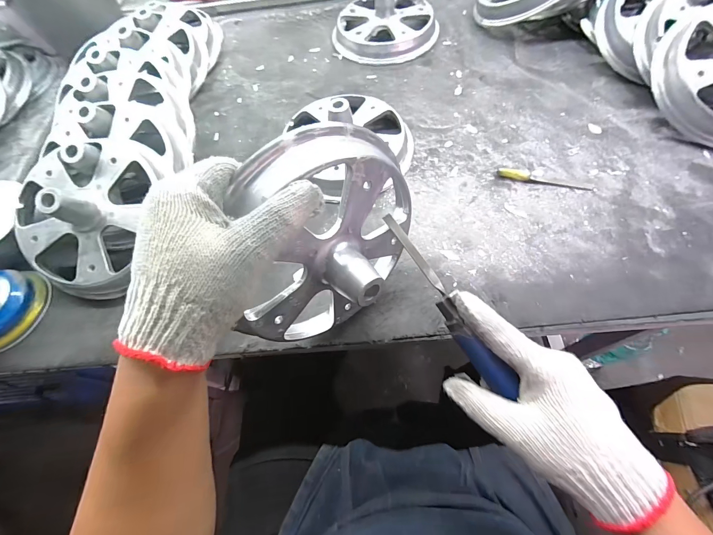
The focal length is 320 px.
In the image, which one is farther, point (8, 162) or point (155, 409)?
point (8, 162)

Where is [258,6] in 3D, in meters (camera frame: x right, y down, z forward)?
(-0.230, -0.612, 0.751)

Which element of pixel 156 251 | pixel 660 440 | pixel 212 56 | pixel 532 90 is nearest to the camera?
pixel 156 251

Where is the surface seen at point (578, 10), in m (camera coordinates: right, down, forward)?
(0.397, -0.459, 0.571)

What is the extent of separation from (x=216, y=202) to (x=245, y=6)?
2.690 ft

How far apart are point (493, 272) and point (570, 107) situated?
334 mm

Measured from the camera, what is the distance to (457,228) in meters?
0.429

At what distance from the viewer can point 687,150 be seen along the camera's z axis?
45.4cm

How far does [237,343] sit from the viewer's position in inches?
14.96

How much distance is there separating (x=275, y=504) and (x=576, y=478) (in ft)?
1.338

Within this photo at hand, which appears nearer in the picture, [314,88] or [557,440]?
[557,440]

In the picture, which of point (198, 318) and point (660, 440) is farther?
point (660, 440)

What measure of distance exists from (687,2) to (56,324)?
99.7 cm

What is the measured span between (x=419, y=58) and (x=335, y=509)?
0.735 meters

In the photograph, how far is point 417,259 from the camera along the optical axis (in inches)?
12.02

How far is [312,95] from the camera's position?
1.910ft

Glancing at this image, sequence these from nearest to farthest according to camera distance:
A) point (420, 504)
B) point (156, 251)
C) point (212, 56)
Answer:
point (156, 251), point (420, 504), point (212, 56)

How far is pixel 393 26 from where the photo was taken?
601 millimetres

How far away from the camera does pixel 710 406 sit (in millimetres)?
402

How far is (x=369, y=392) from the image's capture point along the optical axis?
1012 mm

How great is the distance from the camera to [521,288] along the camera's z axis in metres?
0.383

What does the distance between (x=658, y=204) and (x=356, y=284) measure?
437mm

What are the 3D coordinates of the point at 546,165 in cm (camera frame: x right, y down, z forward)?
(27.4, -14.8, 46.3)
